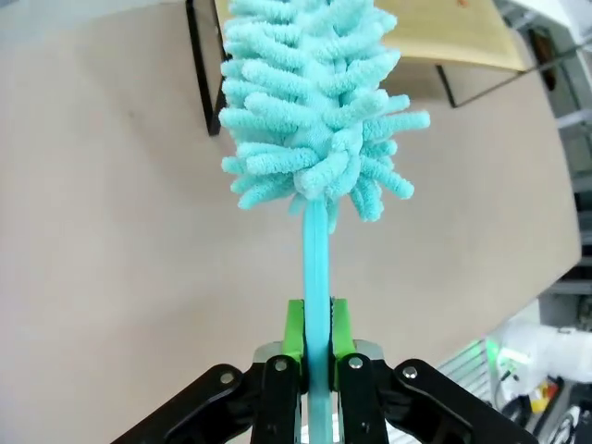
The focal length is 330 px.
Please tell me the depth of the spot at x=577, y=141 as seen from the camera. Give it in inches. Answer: 87.3
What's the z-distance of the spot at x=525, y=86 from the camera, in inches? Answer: 23.7
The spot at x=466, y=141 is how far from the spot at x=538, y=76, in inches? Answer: 16.7
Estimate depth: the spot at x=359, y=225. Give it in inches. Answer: 17.2
